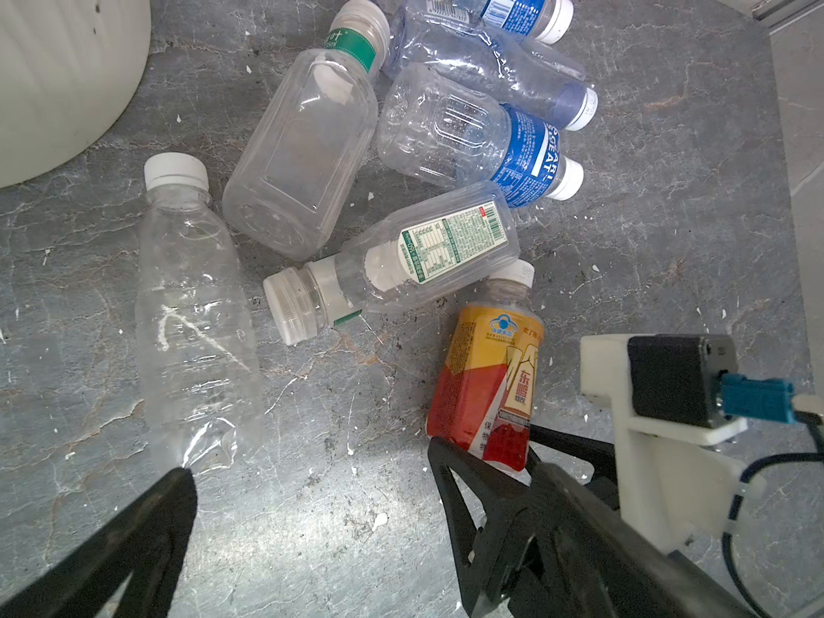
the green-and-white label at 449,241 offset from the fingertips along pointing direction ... 13.6 cm
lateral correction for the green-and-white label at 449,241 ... Right
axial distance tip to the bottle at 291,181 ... 12.1 cm
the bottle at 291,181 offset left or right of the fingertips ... Left by 3.5 cm
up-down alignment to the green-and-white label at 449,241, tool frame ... Up by 2.1 cm
